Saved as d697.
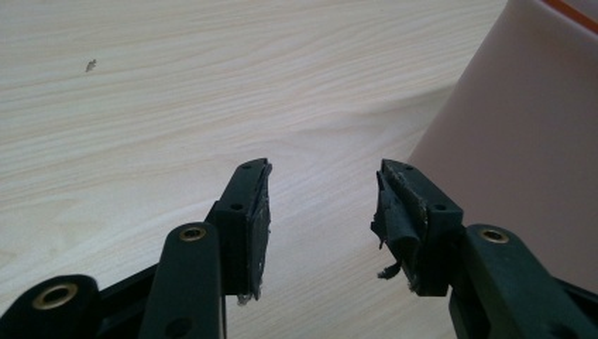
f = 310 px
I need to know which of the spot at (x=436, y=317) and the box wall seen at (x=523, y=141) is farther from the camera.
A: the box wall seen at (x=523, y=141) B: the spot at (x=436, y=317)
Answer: B
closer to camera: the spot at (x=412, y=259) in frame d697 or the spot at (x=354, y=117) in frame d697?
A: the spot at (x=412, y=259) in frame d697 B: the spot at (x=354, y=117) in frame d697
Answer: A
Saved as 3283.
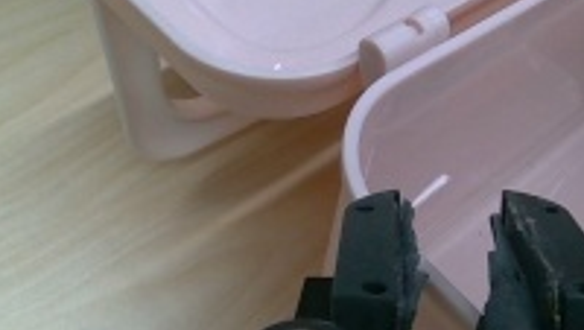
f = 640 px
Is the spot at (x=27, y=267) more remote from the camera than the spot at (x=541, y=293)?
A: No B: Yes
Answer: B
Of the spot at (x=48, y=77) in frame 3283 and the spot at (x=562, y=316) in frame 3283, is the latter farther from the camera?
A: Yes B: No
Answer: B
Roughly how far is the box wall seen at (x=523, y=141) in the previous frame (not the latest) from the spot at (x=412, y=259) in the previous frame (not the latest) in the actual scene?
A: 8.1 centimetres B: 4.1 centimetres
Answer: A
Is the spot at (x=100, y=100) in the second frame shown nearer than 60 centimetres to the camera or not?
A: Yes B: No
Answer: A
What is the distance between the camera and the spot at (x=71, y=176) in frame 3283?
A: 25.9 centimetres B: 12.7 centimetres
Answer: A
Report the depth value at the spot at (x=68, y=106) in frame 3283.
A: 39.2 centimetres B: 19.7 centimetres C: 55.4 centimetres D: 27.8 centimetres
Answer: D
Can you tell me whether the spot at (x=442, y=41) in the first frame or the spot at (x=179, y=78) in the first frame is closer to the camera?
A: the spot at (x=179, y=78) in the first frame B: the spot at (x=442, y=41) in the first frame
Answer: A
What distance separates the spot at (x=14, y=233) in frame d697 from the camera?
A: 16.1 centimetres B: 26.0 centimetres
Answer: A
